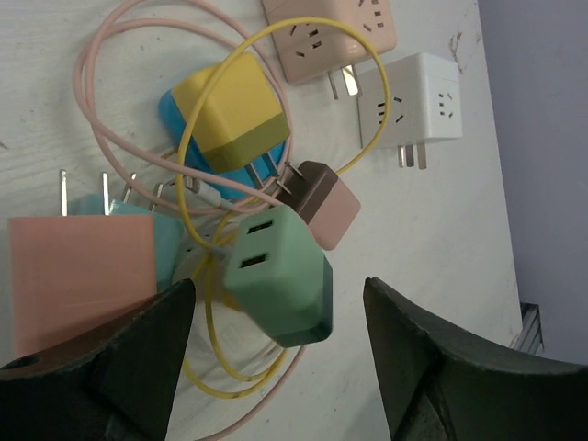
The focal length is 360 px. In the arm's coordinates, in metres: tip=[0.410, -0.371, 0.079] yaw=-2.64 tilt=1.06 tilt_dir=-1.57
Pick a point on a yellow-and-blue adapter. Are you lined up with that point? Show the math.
Yellow-and-blue adapter: at (225, 120)
Where the gripper would land if lowered vertically: (228, 273)
Gap right in the image: about -0.016 m
Gap up in the image: about 0.068 m
Image right, in the arm's axes = (cos(yaw), sin(yaw)) = (cos(-2.64), sin(-2.64)) = (-0.877, -0.481)
Image up, in the arm's axes = (-sin(yaw), cos(yaw)) = (0.481, -0.877)
Move = gap right * image right + gap up * image up = -0.016 * (-0.877, -0.481) + 0.068 * (0.481, -0.877) = (0.047, -0.052) m
New position = tip + move = (0.410, -0.371) + (0.047, -0.052) = (0.457, -0.423) m
Distance to move = sqrt(0.047^2 + (-0.052)^2) = 0.070 m
Lined up (within 0.02 m)? 0.070 >= 0.02, so no
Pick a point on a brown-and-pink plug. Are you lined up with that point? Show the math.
Brown-and-pink plug: at (322, 203)
Where the gripper would land if lowered vertically: (228, 273)
Gap right in the image: about 0.057 m
Gap up in the image: about 0.038 m
Image right, in the arm's axes = (cos(yaw), sin(yaw)) = (cos(-2.64), sin(-2.64)) = (-0.877, -0.481)
Image up, in the arm's axes = (-sin(yaw), cos(yaw)) = (0.481, -0.877)
Move = gap right * image right + gap up * image up = 0.057 * (-0.877, -0.481) + 0.038 * (0.481, -0.877) = (-0.032, -0.061) m
New position = tip + move = (0.410, -0.371) + (-0.032, -0.061) = (0.378, -0.432) m
Distance to move = sqrt((-0.032)^2 + (-0.061)^2) = 0.069 m
Lined up (within 0.02 m)? 0.069 >= 0.02, so no
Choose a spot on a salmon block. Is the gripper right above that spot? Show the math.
Salmon block: at (84, 277)
Where the gripper would land if lowered vertically: (228, 273)
Gap right in the image: about -0.070 m
Gap up in the image: about 0.006 m
Image right, in the arm's axes = (cos(yaw), sin(yaw)) = (cos(-2.64), sin(-2.64)) = (-0.877, -0.481)
Image up, in the arm's axes = (-sin(yaw), cos(yaw)) = (0.481, -0.877)
Move = gap right * image right + gap up * image up = -0.070 * (-0.877, -0.481) + 0.006 * (0.481, -0.877) = (0.064, 0.028) m
New position = tip + move = (0.410, -0.371) + (0.064, 0.028) = (0.474, -0.343) m
Distance to move = sqrt(0.064^2 + 0.028^2) = 0.070 m
Lined up (within 0.02 m)? 0.070 >= 0.02, so no
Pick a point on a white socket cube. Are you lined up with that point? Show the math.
White socket cube: at (413, 102)
Where the gripper would land if lowered vertically: (228, 273)
Gap right in the image: about 0.129 m
Gap up in the image: about 0.112 m
Image right, in the arm's axes = (cos(yaw), sin(yaw)) = (cos(-2.64), sin(-2.64)) = (-0.877, -0.481)
Image up, in the arm's axes = (-sin(yaw), cos(yaw)) = (0.481, -0.877)
Move = gap right * image right + gap up * image up = 0.129 * (-0.877, -0.481) + 0.112 * (0.481, -0.877) = (-0.059, -0.160) m
New position = tip + move = (0.410, -0.371) + (-0.059, -0.160) = (0.351, -0.531) m
Distance to move = sqrt((-0.059)^2 + (-0.160)^2) = 0.171 m
Lined up (within 0.02 m)? 0.171 >= 0.02, so no
